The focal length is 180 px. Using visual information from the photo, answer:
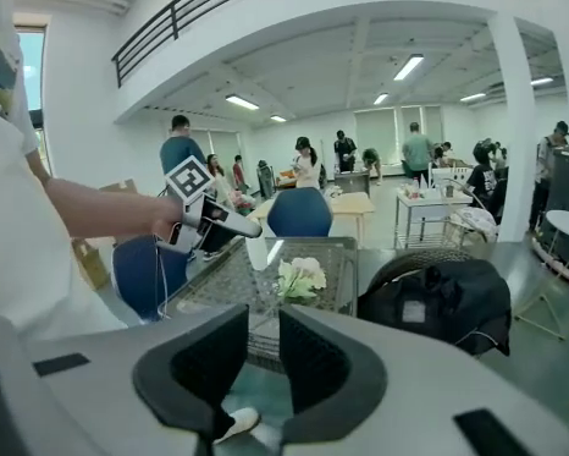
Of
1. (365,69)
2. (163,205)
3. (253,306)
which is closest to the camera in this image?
(163,205)

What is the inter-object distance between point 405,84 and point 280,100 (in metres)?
3.437

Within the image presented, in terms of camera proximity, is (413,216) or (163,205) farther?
(413,216)

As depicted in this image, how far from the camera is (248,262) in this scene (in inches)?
32.01

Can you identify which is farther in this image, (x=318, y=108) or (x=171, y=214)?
(x=318, y=108)

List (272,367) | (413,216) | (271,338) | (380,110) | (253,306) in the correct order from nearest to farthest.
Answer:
(272,367) → (271,338) → (253,306) → (413,216) → (380,110)

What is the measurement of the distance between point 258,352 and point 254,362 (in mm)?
41

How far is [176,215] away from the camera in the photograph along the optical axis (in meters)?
0.283

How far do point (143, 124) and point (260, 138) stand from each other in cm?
425.9

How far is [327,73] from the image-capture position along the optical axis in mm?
3037

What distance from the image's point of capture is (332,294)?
558 millimetres

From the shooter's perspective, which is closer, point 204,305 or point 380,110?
point 204,305

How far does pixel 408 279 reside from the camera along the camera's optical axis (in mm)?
660

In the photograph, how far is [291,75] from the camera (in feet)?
9.540

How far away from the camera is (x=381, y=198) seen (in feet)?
13.664

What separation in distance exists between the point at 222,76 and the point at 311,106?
3886 mm

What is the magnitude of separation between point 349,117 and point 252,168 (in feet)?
12.747

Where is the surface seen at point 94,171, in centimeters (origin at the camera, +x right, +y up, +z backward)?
(-303.5, 88.1, -198.5)

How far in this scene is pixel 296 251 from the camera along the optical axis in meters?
0.836

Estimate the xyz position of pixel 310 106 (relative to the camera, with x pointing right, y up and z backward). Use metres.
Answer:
(0.924, 3.888, -5.280)

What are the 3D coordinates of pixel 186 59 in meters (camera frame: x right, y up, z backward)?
(-1.117, 2.003, -1.494)

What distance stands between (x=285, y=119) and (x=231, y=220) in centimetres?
635.7

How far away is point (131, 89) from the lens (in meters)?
1.827
